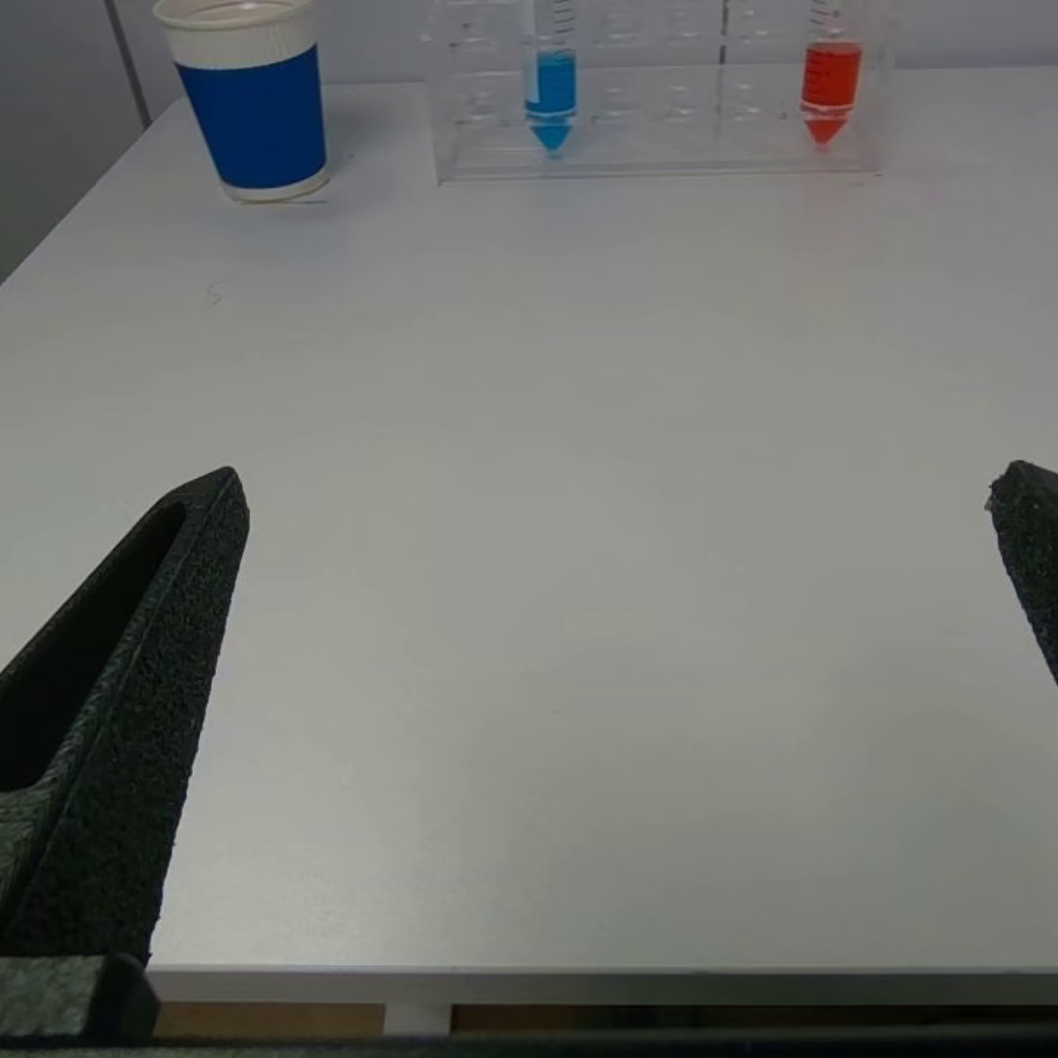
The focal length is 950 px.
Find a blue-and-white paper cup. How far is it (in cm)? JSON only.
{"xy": [268, 144], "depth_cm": 48.2}
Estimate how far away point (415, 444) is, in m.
0.343
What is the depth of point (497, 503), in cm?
31.8
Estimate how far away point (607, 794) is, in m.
0.236
